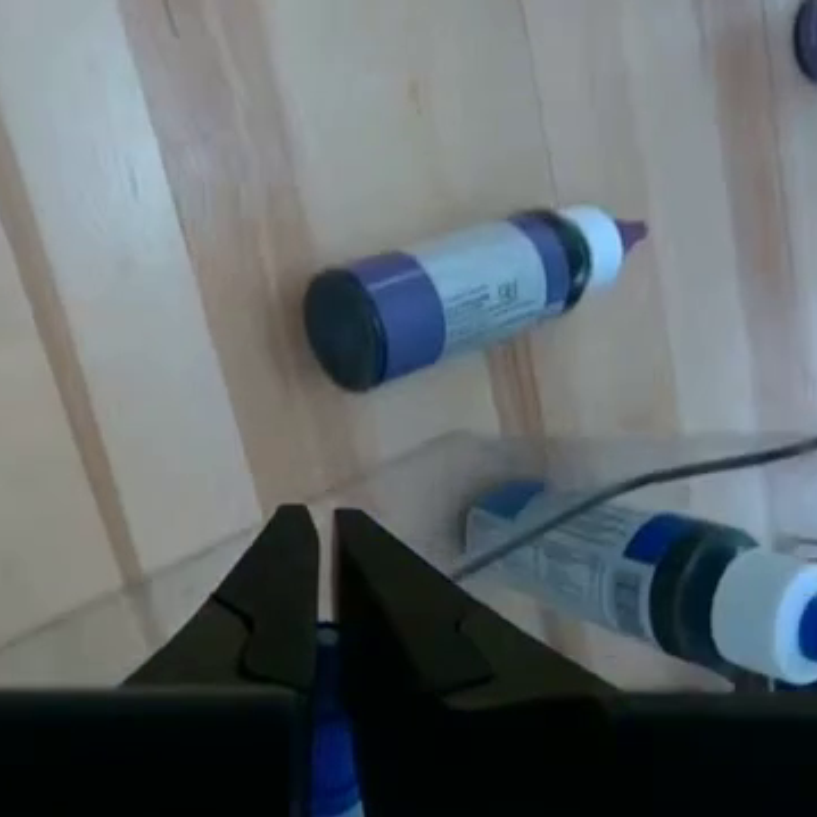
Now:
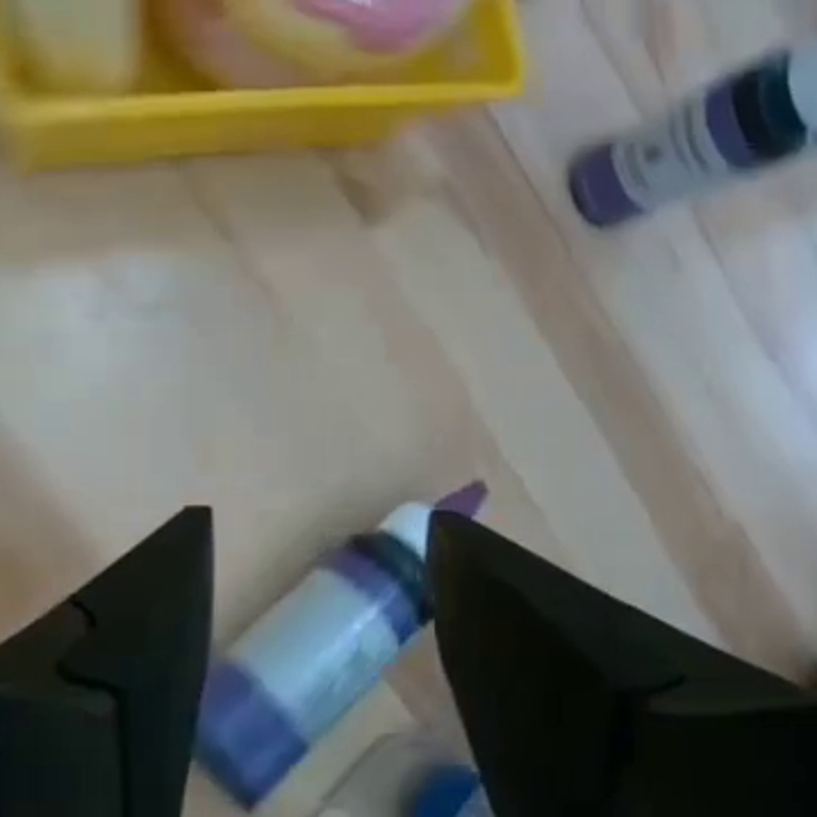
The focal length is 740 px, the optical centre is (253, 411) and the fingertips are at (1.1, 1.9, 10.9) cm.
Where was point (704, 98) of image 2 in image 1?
out of view
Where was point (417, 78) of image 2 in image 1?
out of view
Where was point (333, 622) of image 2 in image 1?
[500, 251]
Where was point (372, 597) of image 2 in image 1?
[540, 247]
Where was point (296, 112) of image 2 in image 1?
out of view
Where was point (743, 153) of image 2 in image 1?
out of view
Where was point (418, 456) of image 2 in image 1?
[597, 183]
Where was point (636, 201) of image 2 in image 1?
out of view
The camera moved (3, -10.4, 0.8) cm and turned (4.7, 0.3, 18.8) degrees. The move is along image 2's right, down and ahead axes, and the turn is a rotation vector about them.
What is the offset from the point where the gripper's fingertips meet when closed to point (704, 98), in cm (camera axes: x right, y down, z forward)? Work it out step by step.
Same point in image 1: out of view, so can't triangulate
Depth by eye ≈ 24.8 cm
Right of the camera ≈ 15.3 cm
Down from the camera ≈ -10.6 cm
From the fingertips = (right, down, depth) − fingertips = (15.3, -10.6, 24.8) − (1.1, 1.9, 10.9) = (14.2, -12.5, 13.9) cm
Between the fingers? no
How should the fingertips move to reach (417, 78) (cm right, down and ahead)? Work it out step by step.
Same point in image 1: out of view, so can't triangulate
Depth by eye ≈ 21.3 cm
Right of the camera = (x − centre x) × depth ÷ focal length = (417 − 253) × 21.3 ÷ 740 = 4.7 cm
Down from the camera = (y − centre y) × depth ÷ focal length = (78 − 411) × 21.3 ÷ 740 = -9.6 cm
From the fingertips = (right, down, depth) − fingertips = (4.7, -9.6, 21.3) − (1.1, 1.9, 10.9) = (3.6, -11.5, 10.4) cm
Between the fingers? no
